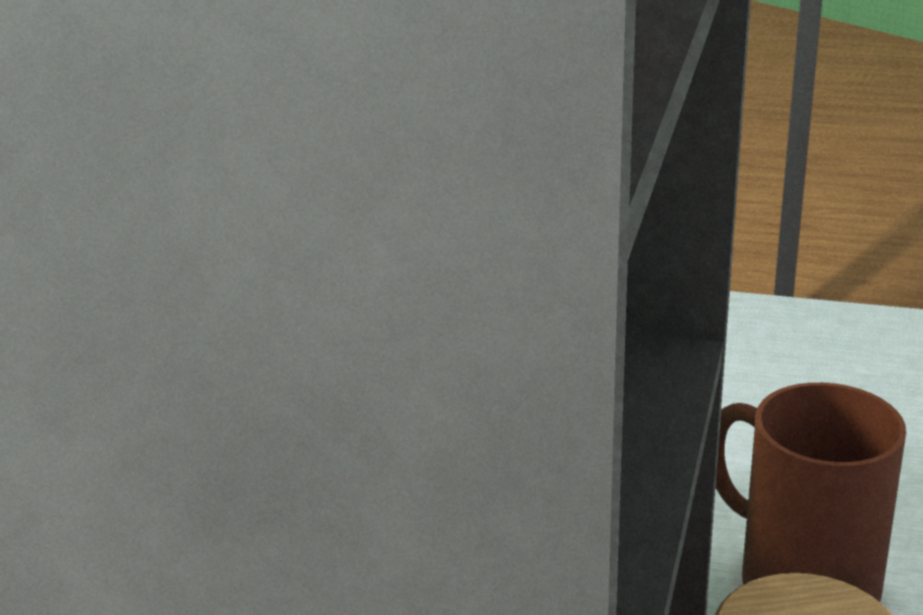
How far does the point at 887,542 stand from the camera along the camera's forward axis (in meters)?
0.768

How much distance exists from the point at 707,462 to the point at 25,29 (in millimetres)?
433

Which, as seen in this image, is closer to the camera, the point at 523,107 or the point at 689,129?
the point at 523,107

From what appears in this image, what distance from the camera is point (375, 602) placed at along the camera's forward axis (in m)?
0.346

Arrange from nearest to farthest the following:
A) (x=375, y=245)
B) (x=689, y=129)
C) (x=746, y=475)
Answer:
(x=375, y=245) < (x=689, y=129) < (x=746, y=475)

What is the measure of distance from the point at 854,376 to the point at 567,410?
2.360 feet

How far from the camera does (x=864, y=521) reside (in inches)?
29.22

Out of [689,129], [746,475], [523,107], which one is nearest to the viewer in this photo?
[523,107]

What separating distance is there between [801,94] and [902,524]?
1.797 meters

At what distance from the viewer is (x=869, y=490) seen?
2.404ft

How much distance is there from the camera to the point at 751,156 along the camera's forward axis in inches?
138.86

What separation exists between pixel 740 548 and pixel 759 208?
8.301 ft

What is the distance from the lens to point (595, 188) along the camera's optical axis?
278mm

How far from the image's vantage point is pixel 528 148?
278mm

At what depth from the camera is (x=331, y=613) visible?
35.1 cm

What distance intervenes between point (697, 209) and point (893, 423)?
0.229 m

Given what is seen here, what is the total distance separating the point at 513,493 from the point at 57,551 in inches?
4.81

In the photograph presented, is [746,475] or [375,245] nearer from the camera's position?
[375,245]

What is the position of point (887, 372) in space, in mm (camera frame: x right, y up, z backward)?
(284, -43, -986)

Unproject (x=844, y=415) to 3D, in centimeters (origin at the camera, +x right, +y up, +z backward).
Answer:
(20.5, -5.8, -78.9)

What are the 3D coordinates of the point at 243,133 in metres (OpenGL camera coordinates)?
(-0.043, 0.034, -0.292)

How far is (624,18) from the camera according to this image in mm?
260

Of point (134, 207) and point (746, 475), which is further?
point (746, 475)
